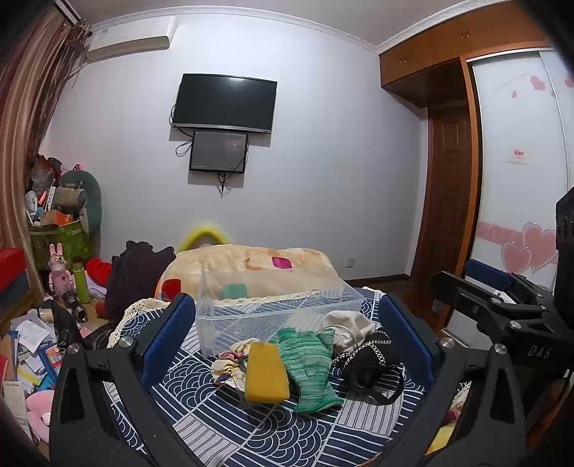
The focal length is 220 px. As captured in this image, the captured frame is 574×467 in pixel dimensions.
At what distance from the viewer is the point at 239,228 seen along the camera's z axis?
163.4 cm

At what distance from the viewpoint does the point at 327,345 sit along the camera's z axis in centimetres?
24.0

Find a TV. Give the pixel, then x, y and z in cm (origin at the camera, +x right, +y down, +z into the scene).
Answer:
[224, 100], at (-44.8, -92.6, 131.6)

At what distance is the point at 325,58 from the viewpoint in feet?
4.91

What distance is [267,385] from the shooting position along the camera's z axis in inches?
6.58

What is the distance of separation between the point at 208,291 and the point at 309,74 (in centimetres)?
184.1

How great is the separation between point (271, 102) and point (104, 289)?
5.108 feet

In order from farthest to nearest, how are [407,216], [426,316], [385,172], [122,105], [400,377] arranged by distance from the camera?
[407,216], [385,172], [426,316], [122,105], [400,377]

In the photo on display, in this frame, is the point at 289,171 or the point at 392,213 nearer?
the point at 289,171

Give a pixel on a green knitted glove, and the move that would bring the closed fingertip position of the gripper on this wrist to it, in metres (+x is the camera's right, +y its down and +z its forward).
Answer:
(308, 366), offset (0.023, 0.114, 0.082)

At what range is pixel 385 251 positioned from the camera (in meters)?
2.13

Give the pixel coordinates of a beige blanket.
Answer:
[251,266]

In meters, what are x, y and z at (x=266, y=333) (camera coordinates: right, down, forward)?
(-0.029, 0.141, 0.284)

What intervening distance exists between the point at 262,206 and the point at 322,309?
140.3 centimetres

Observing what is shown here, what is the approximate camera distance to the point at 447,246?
1.73 metres

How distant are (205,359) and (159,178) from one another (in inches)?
58.31

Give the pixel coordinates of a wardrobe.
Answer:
[520,162]

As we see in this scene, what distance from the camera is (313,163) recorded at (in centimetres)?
168.8

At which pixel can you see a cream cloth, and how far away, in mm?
(346, 324), 269 mm

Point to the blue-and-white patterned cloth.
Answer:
(251,430)

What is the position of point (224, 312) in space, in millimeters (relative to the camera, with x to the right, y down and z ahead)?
(-121, 154, 389)

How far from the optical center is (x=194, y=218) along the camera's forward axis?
1.52 m

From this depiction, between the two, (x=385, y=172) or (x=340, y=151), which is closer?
(x=340, y=151)
